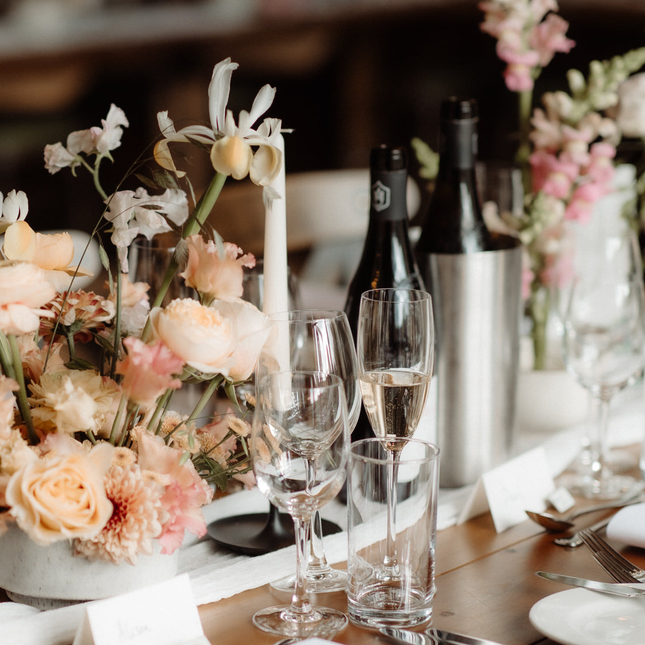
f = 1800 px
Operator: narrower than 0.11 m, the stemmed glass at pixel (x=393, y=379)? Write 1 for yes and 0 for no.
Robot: 1
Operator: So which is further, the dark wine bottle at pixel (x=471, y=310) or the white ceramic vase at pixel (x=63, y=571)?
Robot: dark wine bottle
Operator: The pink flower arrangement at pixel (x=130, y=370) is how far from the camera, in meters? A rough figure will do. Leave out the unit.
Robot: 1.2
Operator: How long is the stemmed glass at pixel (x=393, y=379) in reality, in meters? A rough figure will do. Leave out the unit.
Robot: 0.2
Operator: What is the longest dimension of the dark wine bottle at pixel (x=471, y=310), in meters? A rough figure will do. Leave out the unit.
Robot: 0.3
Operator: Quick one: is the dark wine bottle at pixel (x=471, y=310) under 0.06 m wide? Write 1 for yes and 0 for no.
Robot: 0
